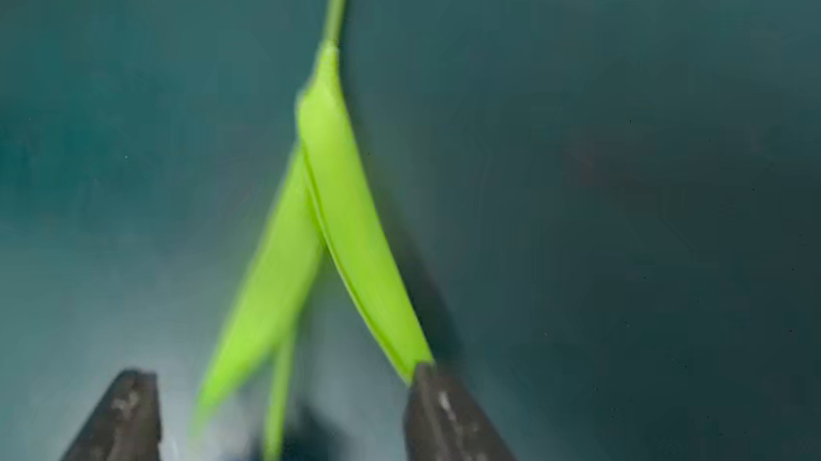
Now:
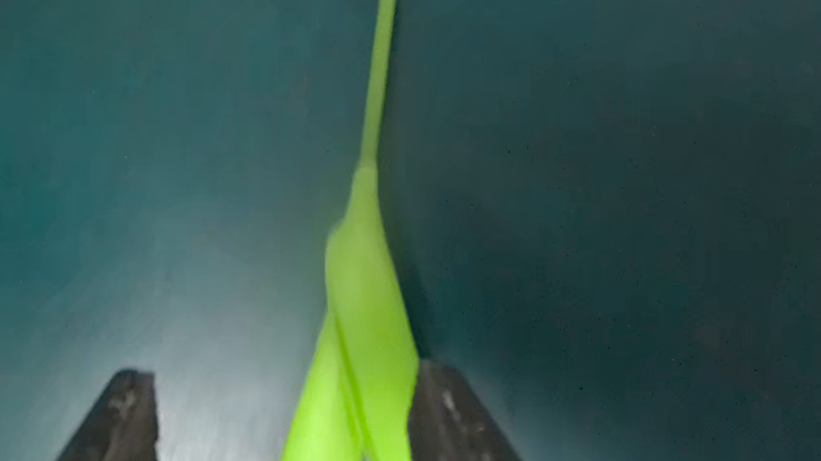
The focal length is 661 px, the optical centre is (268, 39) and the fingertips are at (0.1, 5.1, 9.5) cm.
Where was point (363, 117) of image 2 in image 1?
[327, 15]
